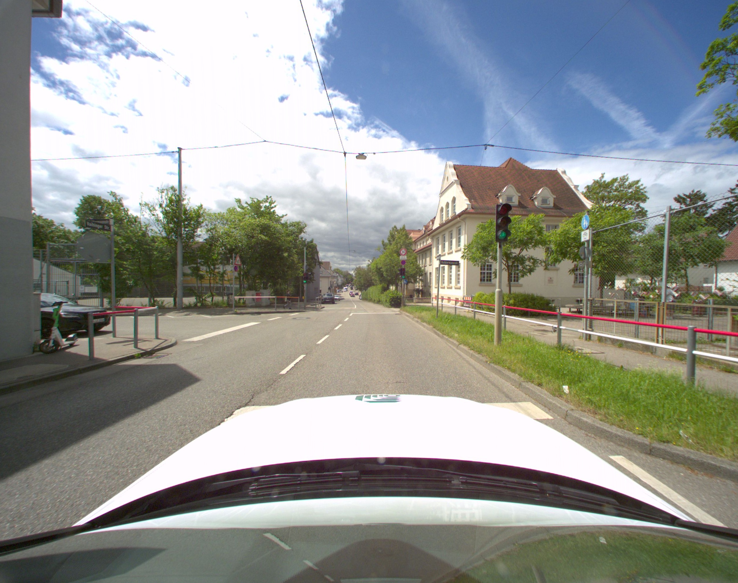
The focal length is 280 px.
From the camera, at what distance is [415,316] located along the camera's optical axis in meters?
14.2

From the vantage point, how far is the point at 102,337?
9.74m

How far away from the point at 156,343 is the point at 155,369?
295 cm

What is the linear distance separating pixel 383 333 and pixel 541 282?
81.9 ft

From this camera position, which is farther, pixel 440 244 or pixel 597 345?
pixel 440 244

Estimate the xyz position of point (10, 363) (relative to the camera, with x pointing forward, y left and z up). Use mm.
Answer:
(5533, 7281, -1461)

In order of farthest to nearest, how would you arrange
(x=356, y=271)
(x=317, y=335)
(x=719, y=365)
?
(x=356, y=271) → (x=317, y=335) → (x=719, y=365)

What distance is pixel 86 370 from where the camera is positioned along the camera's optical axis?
5.46 meters

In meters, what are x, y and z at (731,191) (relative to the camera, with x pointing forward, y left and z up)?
(5.01, -6.47, 1.75)

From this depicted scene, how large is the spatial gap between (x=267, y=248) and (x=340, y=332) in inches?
717

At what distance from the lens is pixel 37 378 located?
4773mm

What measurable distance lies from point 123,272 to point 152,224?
157 inches

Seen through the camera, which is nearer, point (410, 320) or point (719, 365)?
point (719, 365)

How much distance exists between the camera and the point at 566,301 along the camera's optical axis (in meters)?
28.5

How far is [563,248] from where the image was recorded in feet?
56.1

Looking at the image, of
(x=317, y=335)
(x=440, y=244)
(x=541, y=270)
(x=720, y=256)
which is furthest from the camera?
(x=440, y=244)

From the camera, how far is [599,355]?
6108 mm

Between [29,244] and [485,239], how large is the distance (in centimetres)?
1677

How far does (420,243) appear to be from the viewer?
59991 millimetres

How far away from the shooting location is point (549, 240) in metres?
14.7

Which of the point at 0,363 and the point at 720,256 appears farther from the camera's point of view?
the point at 720,256

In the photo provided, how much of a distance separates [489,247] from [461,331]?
926cm

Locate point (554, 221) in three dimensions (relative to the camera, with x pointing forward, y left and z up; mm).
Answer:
(28224, -18461, 6953)
